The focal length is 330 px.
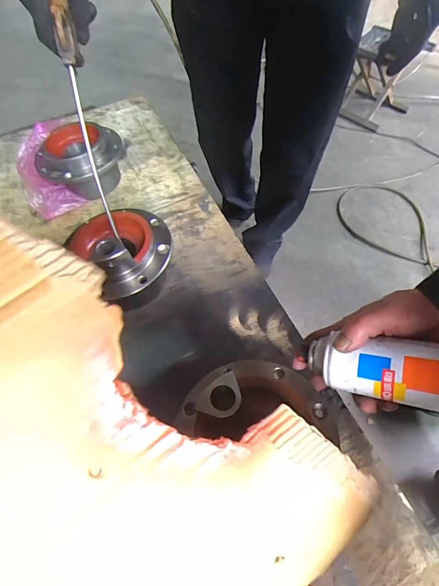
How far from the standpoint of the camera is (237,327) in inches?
20.70

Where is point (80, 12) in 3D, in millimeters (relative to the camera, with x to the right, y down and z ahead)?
(-183, -368, 435)

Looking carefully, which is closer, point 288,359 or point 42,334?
point 42,334

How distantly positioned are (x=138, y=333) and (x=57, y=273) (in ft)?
1.144

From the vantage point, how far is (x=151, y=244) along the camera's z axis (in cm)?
51.8

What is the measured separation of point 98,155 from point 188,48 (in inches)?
12.59

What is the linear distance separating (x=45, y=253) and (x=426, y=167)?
1.650 meters

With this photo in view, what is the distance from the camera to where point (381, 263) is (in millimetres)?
1165

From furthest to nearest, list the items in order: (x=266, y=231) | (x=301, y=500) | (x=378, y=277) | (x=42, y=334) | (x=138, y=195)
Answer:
(x=378, y=277)
(x=266, y=231)
(x=138, y=195)
(x=301, y=500)
(x=42, y=334)

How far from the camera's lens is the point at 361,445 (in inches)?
16.85

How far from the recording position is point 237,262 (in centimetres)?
59.9

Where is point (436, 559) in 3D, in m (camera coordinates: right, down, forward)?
(0.237, 0.290, 0.361)

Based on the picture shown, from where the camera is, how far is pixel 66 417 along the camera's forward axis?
7.66 inches

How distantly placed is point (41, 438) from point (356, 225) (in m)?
1.300

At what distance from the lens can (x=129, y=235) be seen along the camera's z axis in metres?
0.556

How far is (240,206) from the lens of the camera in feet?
3.981

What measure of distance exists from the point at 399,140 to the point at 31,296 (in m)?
1.790

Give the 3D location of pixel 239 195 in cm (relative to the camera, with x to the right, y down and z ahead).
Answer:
(7.3, -34.8, 117.9)

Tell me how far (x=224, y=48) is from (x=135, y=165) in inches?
13.40

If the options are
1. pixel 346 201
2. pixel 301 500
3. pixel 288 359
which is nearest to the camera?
pixel 301 500

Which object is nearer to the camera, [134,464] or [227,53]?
[134,464]

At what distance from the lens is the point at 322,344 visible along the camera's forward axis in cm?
35.0

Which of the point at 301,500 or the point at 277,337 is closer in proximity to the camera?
the point at 301,500
